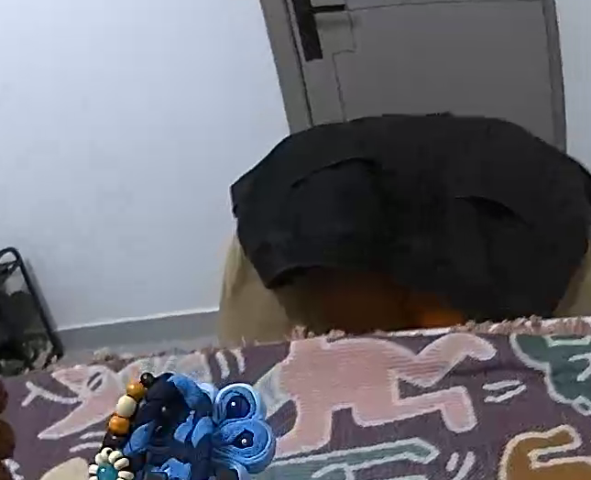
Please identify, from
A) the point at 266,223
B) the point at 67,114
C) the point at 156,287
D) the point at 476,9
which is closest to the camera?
the point at 266,223

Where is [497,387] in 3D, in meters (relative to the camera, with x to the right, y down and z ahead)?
(0.191, 0.126, 0.487)

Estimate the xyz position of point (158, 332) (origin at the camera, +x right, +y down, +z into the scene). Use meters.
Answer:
(-0.504, 0.336, 2.015)

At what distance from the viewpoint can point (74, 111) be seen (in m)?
1.672

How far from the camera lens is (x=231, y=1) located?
1552 mm

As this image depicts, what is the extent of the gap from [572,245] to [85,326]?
1.813 meters

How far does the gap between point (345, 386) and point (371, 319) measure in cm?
25.3

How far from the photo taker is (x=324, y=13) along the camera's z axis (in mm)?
1559

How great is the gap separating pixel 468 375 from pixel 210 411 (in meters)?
0.426

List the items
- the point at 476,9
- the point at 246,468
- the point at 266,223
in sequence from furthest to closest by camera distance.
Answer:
1. the point at 476,9
2. the point at 266,223
3. the point at 246,468

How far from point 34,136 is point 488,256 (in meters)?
1.539

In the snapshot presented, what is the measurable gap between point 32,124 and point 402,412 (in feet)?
5.311

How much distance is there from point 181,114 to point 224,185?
26.6cm

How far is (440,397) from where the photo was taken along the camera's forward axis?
1.611ft

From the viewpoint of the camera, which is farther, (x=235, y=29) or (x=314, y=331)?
(x=235, y=29)

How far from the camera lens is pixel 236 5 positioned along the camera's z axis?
1.555 m

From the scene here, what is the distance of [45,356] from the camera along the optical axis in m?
1.915

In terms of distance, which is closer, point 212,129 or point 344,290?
point 344,290

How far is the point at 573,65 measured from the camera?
1507mm

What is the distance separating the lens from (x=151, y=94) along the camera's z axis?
1662mm

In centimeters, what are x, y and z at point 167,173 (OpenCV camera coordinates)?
(-40.2, -21.8, 177.2)

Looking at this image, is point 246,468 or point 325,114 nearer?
point 246,468

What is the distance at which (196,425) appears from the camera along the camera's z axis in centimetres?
12.7
